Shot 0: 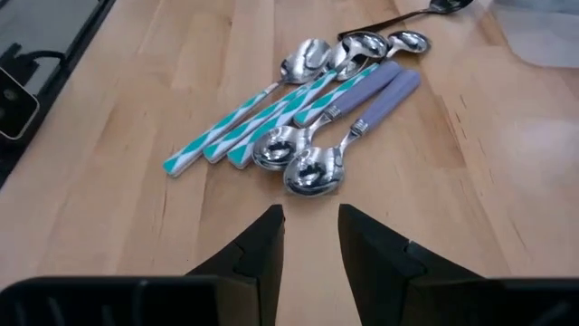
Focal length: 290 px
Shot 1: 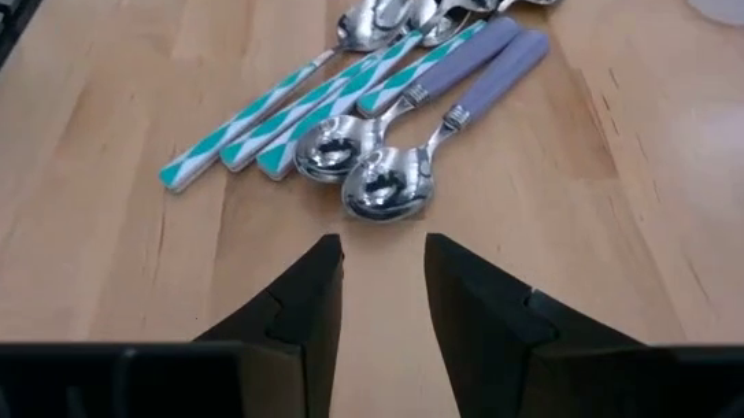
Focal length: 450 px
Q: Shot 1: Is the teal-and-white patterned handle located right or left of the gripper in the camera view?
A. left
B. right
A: A
